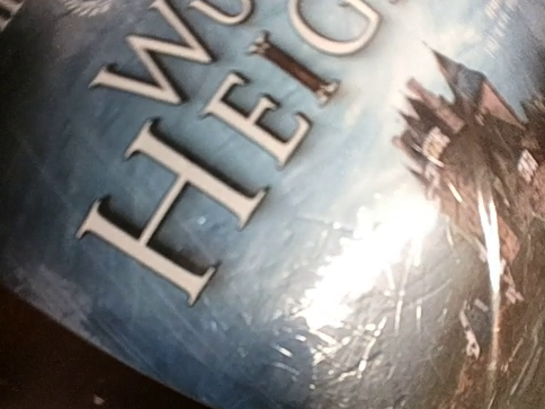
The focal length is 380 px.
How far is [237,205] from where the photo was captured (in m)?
0.065

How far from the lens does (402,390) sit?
0.076m

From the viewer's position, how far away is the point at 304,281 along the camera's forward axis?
0.068m

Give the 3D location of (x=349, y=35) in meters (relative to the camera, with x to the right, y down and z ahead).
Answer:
(0.015, -0.034, 0.069)

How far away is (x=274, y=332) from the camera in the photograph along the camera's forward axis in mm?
68

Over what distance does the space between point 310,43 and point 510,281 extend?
0.242 ft

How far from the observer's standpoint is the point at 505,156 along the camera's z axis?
0.080m

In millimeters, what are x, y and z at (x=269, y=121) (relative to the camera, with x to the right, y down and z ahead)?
(0, -15, 66)

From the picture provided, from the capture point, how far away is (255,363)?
0.221 feet

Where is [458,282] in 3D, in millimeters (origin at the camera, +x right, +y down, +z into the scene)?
(42, 17, 78)

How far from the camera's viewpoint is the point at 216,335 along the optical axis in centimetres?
6.5

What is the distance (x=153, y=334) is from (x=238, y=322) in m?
0.016

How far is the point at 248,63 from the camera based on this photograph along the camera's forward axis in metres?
0.065

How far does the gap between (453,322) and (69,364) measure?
3.64 inches

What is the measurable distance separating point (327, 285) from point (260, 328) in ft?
0.048

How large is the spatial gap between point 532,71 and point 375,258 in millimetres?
70

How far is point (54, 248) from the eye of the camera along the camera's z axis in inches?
2.31

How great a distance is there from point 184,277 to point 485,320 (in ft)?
0.236
